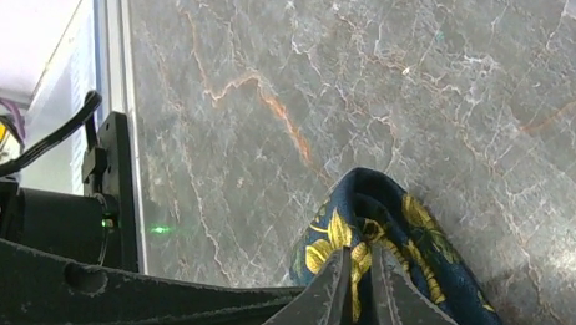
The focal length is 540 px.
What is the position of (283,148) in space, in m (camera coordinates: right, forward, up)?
(-0.001, 0.266, 0.006)

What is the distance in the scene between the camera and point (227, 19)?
1.112 ft

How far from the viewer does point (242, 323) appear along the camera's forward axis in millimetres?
143

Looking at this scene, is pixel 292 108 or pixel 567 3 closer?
pixel 567 3

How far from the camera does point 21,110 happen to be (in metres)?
0.74

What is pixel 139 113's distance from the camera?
0.43 metres

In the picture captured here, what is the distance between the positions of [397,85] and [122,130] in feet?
0.93

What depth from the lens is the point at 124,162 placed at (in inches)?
16.53

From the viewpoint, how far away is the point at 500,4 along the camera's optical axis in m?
0.18

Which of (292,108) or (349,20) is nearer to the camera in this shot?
(349,20)

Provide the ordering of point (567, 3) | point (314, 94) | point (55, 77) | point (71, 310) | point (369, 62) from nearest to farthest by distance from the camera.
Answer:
point (71, 310), point (567, 3), point (369, 62), point (314, 94), point (55, 77)

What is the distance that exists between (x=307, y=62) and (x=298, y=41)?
16 mm

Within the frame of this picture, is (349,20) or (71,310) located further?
(349,20)

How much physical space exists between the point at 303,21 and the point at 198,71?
0.11 meters

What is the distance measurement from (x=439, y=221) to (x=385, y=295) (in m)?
0.08

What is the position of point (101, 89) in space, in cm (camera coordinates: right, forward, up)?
(-16.1, 50.8, 6.4)

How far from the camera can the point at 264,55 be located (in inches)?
11.68

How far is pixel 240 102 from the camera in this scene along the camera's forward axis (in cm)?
30.9

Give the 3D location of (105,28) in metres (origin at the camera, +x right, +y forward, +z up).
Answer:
(-0.164, 0.532, 0.123)

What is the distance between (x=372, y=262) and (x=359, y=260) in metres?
0.02

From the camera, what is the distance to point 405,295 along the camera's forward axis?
4.07 inches

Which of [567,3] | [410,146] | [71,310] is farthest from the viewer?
[410,146]

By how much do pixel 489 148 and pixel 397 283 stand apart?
78mm
